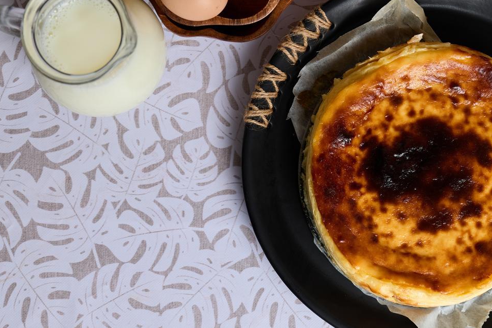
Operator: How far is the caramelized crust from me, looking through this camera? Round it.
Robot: 55 cm
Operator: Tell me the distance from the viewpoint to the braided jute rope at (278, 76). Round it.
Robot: 57 cm
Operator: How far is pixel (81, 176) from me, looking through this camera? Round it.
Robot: 62 cm
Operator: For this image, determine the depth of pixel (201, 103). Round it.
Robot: 62 cm
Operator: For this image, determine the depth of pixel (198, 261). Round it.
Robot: 62 cm
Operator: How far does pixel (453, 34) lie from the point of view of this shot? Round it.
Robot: 60 cm
